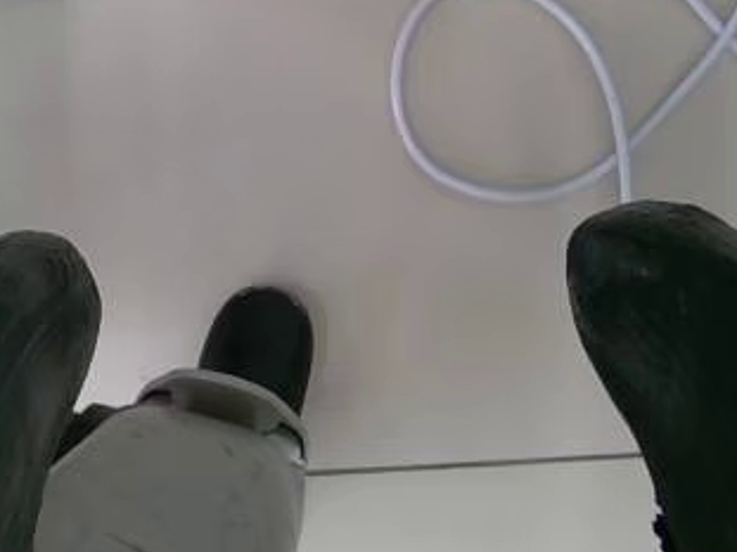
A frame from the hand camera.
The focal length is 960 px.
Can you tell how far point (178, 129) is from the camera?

The depth at point (178, 129) is 0.628 m.

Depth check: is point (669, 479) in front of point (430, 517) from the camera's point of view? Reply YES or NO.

YES

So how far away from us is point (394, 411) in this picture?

The distance between the camera and point (394, 411) comes out to 0.660 m.

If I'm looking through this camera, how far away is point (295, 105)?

The distance between the lens and point (295, 105) is 0.633 m.

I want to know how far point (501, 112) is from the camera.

The camera sees point (501, 112) at a depth of 0.649 m.

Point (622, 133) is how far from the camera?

The distance between the camera and point (622, 133) comes out to 0.655 m.

